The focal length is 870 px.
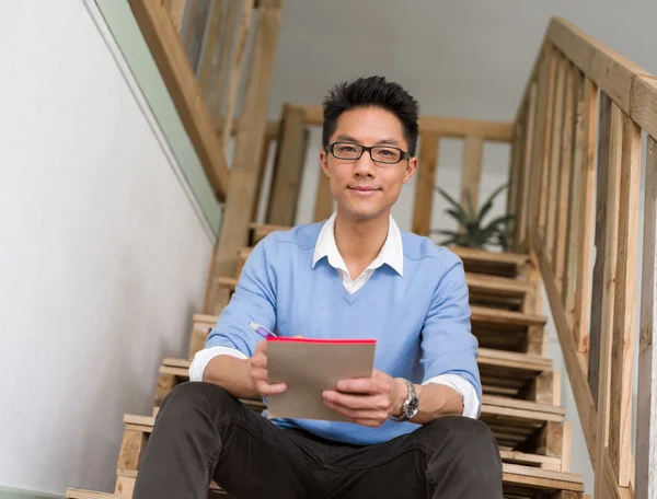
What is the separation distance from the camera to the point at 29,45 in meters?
1.52

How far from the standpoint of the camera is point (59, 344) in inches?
70.1

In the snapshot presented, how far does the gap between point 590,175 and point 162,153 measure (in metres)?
1.20

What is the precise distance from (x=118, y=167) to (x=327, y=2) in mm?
2647

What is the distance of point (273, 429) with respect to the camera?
1.47 m

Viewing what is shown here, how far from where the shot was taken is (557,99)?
10.1 feet

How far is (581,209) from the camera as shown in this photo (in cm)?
233

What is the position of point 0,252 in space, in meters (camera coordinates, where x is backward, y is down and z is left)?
(-1.45, 0.00, 0.55)

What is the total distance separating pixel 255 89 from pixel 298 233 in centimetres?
195

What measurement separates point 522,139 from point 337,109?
235 cm

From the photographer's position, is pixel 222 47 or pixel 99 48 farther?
pixel 222 47

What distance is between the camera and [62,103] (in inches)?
66.6

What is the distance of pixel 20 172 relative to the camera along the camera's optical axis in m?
1.51

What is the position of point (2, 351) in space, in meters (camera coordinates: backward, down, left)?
(-1.51, 0.18, 0.57)

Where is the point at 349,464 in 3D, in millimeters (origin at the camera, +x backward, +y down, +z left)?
(-1487, 369, -37)

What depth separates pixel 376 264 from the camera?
1680mm

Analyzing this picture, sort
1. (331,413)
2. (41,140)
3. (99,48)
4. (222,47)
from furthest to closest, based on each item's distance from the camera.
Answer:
(222,47) > (99,48) > (41,140) > (331,413)

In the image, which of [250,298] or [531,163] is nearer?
[250,298]

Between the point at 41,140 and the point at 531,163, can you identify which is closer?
the point at 41,140

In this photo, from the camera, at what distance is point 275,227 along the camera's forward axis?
3.36 metres

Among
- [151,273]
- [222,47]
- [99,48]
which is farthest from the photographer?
[222,47]

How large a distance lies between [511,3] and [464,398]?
329 centimetres

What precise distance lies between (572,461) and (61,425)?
9.55 feet
